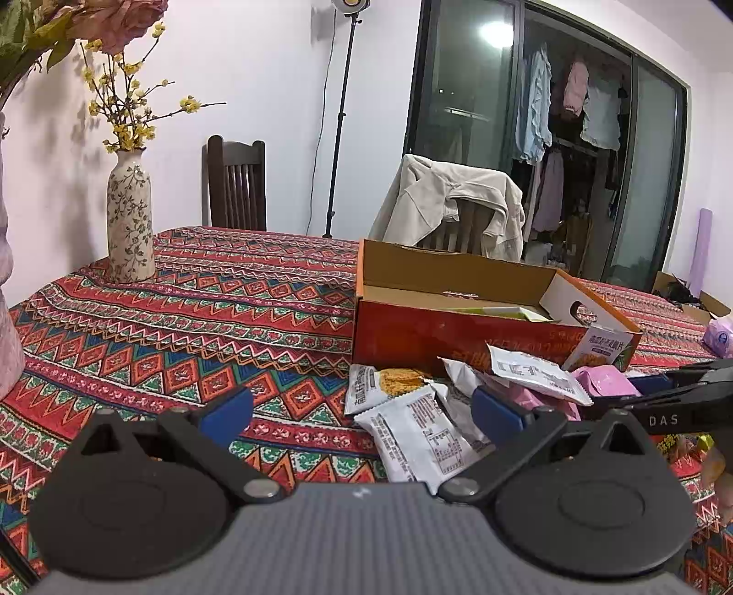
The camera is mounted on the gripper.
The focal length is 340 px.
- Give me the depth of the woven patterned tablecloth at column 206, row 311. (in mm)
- Approximately 372 millimetres
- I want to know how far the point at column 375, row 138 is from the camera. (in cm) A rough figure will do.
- Approximately 179 centimetres
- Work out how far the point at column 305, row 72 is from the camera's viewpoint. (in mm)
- Approximately 1420 millimetres
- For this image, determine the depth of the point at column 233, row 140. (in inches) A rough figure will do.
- Approximately 37 inches
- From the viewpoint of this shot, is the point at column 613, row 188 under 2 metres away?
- No
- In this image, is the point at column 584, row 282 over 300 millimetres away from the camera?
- Yes
